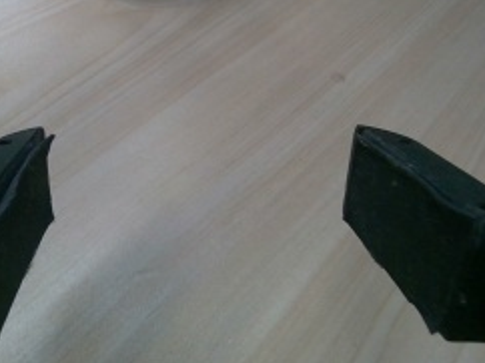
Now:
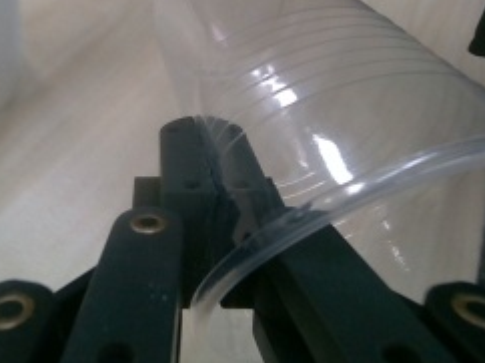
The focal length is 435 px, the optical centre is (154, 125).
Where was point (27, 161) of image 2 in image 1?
[228, 41]
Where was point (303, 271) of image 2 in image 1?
on the gripper
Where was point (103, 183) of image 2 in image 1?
[299, 67]
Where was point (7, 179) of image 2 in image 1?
[212, 52]
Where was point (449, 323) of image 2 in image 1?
on the gripper
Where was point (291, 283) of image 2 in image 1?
on the gripper
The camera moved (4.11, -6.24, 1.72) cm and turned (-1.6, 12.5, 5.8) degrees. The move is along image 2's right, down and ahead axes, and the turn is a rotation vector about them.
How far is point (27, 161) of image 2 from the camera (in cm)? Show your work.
Same point in image 1: (228, 41)
Lens distortion: small
Without the rotation = (228, 41) rotated by (1.6, -12.5, -5.8) degrees = (123, 27)
Shift in y = 27 - 161 = -134 px
Pixels from centre = 27 - 125 = -98 px
Depth = (focal length × move down - pixels from centre × move ahead) / shift = (435 × (-6.24) - (-98) × 1.72) / (-134) = (-2714.4 - (-168.56)) / (-134) = -2545.84 / (-134) = 19.0 cm
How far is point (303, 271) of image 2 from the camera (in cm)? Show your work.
Same point in image 1: it moves with the camera, so can't triangulate
Depth ≈ 6.2 cm
